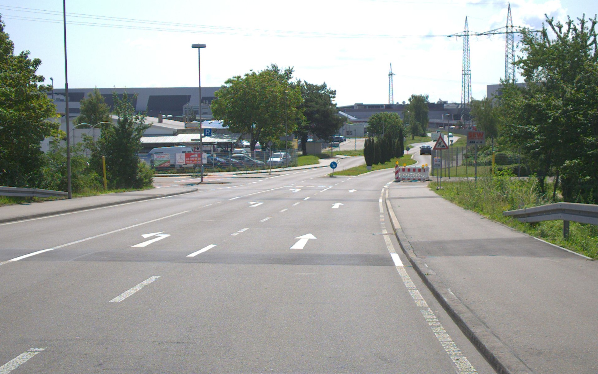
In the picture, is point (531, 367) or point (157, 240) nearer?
point (531, 367)

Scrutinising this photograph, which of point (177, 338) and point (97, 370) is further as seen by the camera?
point (177, 338)

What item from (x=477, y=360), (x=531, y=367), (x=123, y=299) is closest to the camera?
(x=531, y=367)

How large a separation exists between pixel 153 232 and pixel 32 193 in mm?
16189

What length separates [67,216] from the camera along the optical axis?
99.2ft

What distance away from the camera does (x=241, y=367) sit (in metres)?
8.08

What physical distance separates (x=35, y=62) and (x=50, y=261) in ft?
86.8

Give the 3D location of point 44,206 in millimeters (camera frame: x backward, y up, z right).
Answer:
(-34784, -738, -8227)

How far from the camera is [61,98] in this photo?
4475 cm

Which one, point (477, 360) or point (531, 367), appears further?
point (477, 360)

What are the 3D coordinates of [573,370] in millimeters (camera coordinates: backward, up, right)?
(-7454, -1297, 1934)

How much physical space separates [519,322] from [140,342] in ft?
11.3

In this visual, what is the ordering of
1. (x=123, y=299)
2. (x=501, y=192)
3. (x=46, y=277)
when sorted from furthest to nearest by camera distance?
(x=501, y=192) > (x=46, y=277) > (x=123, y=299)

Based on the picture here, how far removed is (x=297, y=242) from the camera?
69.4 ft

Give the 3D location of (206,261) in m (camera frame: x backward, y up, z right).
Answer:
(-16.93, -1.23, -1.44)

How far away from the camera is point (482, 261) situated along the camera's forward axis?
16006 millimetres

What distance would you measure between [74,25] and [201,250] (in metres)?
26.3

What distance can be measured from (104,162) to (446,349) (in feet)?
159

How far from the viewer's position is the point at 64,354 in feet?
28.1

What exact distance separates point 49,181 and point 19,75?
5654 mm

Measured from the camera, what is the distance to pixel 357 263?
16770mm

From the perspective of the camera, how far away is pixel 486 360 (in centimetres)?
840

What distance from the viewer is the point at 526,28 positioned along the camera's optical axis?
40518mm
